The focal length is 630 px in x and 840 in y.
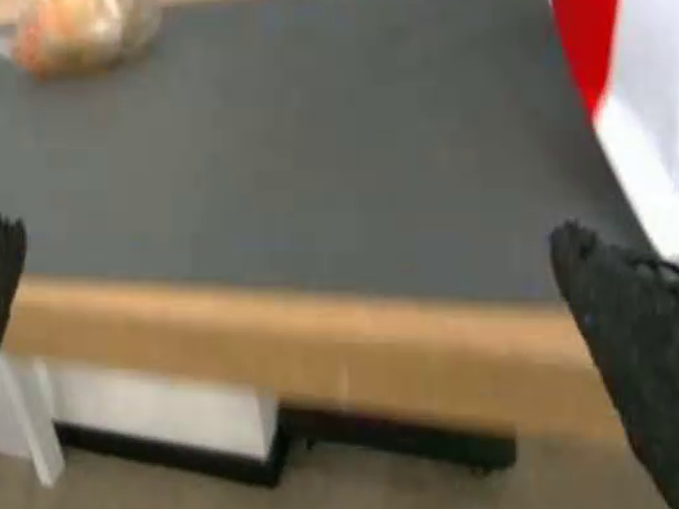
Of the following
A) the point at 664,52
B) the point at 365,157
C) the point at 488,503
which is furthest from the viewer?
the point at 488,503

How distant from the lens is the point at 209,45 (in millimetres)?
494

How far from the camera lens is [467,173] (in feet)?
0.960

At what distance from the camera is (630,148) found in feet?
0.748

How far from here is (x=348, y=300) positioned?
0.759ft

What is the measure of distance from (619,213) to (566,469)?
1067mm

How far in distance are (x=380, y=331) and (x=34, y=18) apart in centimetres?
36.7

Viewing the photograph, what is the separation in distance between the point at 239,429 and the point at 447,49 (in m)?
0.902

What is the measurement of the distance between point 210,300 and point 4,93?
331mm

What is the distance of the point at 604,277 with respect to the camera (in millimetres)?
118

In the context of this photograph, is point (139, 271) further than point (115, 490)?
No

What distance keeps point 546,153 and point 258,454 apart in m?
1.007

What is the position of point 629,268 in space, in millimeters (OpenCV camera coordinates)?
(46, 2, 112)

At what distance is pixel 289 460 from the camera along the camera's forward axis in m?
1.283

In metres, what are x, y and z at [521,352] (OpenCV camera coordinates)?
(0.055, 0.023, 0.209)

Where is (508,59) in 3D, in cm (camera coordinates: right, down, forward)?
(9.7, -8.5, 39.1)

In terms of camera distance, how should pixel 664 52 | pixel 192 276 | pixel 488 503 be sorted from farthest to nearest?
pixel 488 503
pixel 192 276
pixel 664 52

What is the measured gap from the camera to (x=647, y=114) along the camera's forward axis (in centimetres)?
21.9

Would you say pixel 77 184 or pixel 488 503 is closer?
pixel 77 184

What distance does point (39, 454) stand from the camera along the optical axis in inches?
49.10

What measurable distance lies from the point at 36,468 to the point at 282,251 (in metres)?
1.230

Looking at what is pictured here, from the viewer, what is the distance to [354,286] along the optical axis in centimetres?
23.8

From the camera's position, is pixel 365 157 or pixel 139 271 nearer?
pixel 139 271
